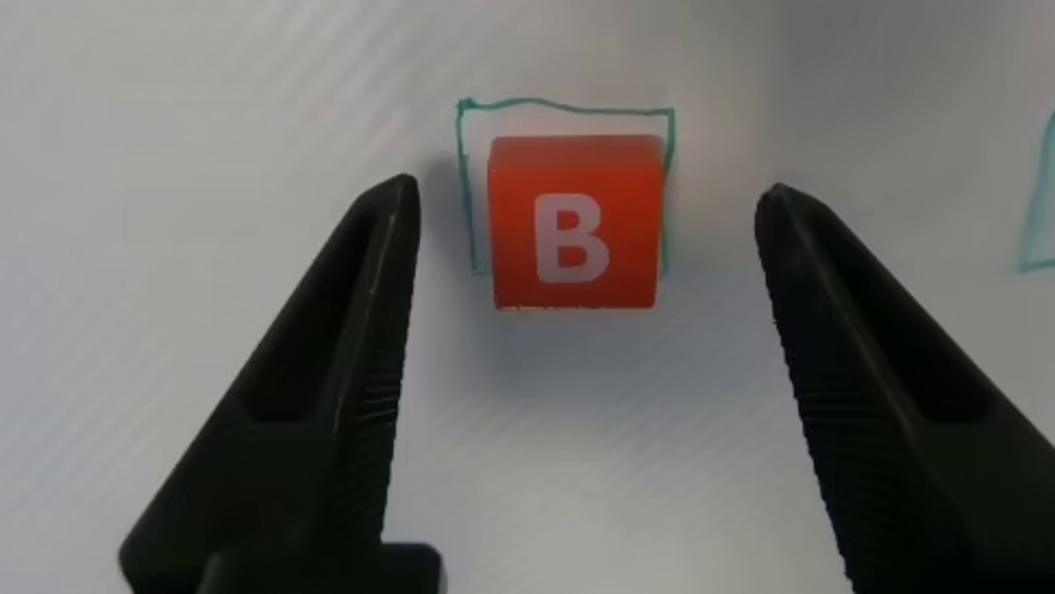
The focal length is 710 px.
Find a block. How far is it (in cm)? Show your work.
Position in the image: (575, 186)
Edges: (490, 221), (660, 221)
Span in pixels = 660 - 490 = 170 px
Actual span ~ 3.0 cm
Depth = focal length * actual span / span in pixels = 710 * 3.0 / 170 = 12.5 cm
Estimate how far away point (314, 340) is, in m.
0.094
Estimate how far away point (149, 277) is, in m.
0.147
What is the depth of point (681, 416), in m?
0.161
